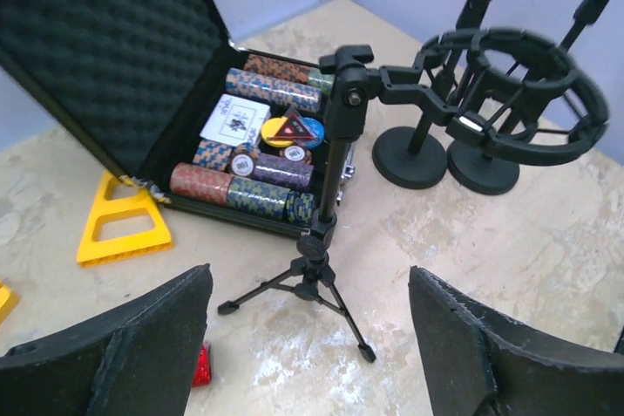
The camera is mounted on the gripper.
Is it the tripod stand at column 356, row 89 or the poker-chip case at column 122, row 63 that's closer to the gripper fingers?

the tripod stand

